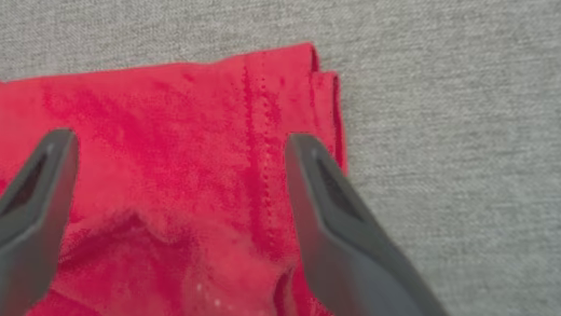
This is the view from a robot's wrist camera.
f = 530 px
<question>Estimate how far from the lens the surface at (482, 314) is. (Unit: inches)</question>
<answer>The surface at (482, 314) sits about 5.3 inches away.</answer>
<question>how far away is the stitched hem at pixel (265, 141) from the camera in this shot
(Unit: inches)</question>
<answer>Around 5.5 inches.</answer>
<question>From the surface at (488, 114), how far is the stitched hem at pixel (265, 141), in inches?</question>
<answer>About 2.1 inches.</answer>
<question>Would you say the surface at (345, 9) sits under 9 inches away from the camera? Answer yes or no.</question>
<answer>Yes</answer>
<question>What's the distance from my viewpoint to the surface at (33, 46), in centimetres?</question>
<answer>Approximately 16.5 centimetres.</answer>
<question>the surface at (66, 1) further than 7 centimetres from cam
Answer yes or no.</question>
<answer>Yes</answer>
